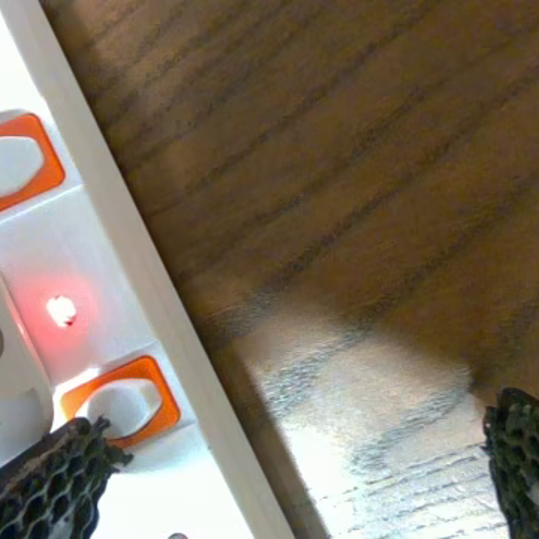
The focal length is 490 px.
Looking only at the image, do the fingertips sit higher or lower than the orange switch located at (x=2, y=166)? lower
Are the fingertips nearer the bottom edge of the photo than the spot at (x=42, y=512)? no
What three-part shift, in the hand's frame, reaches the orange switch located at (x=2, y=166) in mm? 55 left, 49 up and 24 forward
